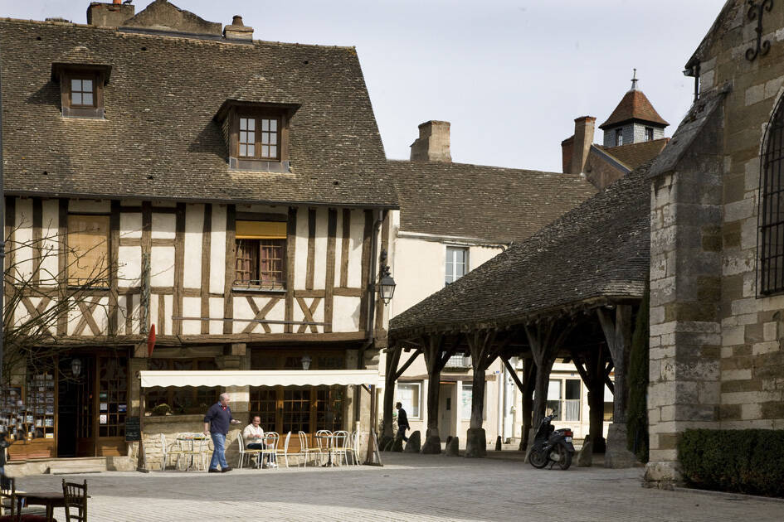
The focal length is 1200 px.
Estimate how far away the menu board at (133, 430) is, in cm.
1826.6
